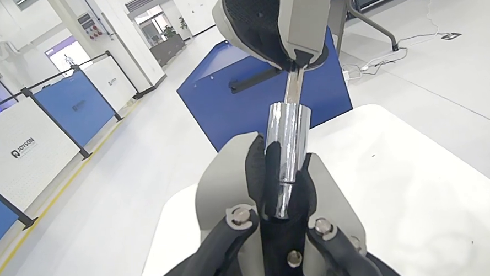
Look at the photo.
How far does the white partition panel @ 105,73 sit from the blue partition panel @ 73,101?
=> 128.9 centimeters
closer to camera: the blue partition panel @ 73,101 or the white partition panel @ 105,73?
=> the blue partition panel
